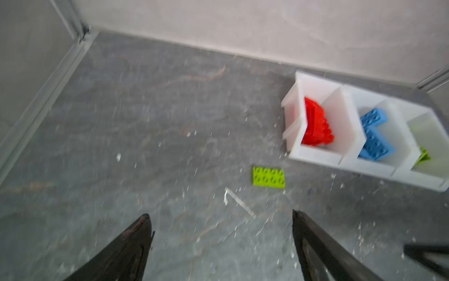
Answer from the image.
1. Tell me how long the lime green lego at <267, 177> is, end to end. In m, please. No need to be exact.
Approx. 0.06 m.
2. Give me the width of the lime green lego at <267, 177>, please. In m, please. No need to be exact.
Approx. 0.03 m.
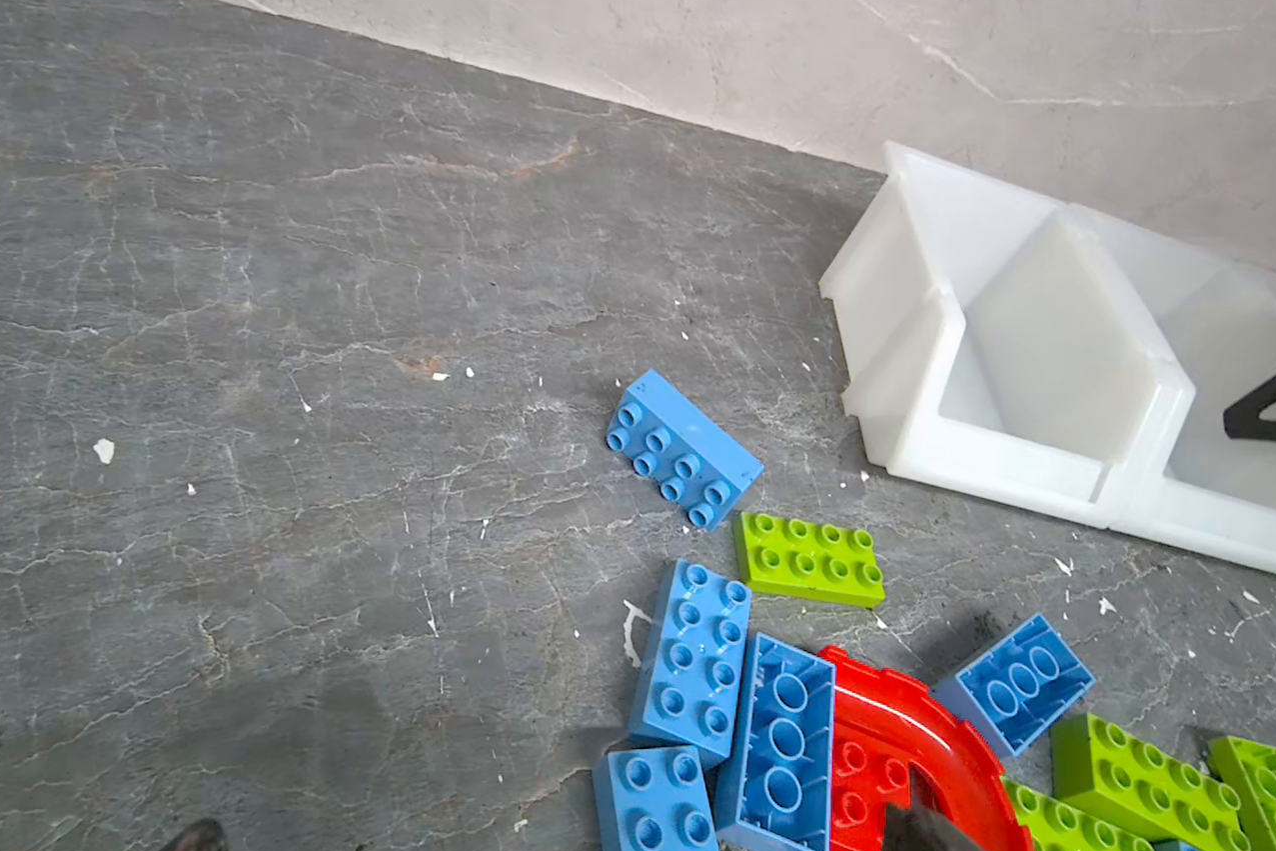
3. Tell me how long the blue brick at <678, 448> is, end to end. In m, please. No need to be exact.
Approx. 0.06 m.
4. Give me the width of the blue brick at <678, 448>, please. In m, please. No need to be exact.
Approx. 0.03 m.
